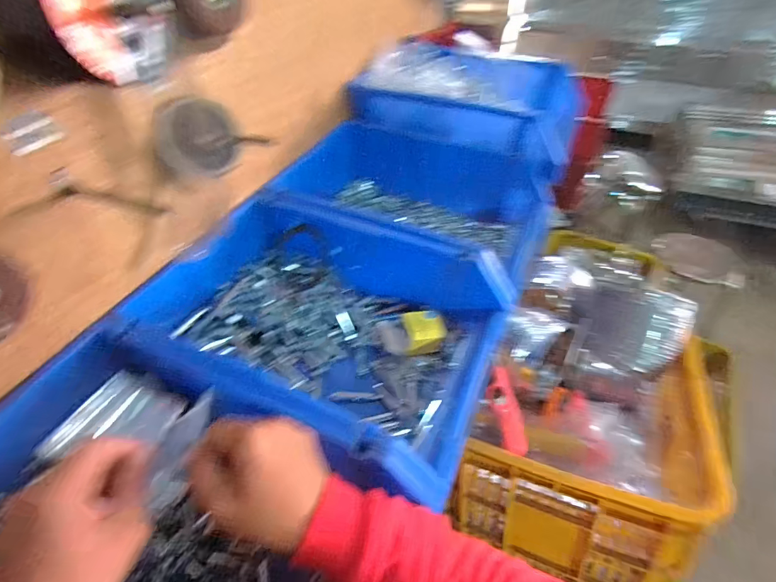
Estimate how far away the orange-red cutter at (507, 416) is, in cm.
69.2
